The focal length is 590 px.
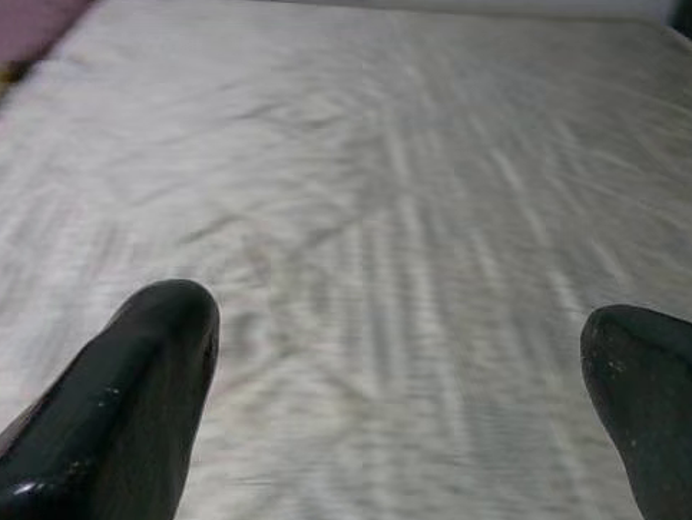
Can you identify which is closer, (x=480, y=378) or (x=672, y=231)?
(x=480, y=378)

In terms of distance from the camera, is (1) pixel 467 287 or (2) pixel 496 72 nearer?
(1) pixel 467 287

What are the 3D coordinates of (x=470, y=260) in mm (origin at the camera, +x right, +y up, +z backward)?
(135, -1, -627)

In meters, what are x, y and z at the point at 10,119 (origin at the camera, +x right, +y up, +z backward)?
(-0.453, 0.189, -0.811)

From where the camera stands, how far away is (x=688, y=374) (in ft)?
0.232

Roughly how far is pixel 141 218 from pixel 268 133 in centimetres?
23.9

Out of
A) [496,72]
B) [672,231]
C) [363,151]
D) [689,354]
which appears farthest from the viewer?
[496,72]

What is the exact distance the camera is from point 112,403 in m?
0.066

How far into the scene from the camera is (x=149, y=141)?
0.784 m

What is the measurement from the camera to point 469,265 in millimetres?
620

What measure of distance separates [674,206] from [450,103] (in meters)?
0.364

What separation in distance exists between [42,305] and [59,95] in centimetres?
45.3

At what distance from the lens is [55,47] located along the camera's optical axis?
0.994 metres

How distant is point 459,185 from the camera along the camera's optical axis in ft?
2.433

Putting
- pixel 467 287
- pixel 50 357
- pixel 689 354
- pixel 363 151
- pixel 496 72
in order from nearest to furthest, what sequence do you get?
pixel 689 354
pixel 50 357
pixel 467 287
pixel 363 151
pixel 496 72

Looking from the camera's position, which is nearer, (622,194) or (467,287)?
(467,287)

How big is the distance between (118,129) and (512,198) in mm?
531

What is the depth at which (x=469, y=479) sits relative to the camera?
0.426 m

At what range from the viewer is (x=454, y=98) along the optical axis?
940 mm

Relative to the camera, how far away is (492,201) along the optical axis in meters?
0.720

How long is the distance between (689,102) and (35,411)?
3.760ft

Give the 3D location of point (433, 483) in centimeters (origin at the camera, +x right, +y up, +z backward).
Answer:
(6.5, -16.6, -42.2)

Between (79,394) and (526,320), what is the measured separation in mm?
538
